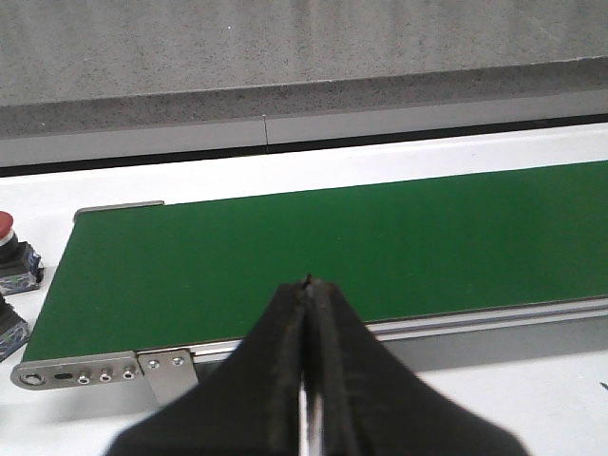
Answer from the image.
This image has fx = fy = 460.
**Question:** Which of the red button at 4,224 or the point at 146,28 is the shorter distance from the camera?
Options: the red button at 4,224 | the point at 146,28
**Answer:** the red button at 4,224

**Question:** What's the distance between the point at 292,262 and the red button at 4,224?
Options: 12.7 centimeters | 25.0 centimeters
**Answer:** 25.0 centimeters

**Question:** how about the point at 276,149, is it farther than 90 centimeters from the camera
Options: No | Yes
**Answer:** No

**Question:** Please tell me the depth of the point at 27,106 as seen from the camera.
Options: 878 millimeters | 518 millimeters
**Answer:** 518 millimeters

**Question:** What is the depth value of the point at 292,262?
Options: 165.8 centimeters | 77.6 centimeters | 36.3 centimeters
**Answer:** 36.3 centimeters

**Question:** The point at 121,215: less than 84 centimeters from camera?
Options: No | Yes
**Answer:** Yes

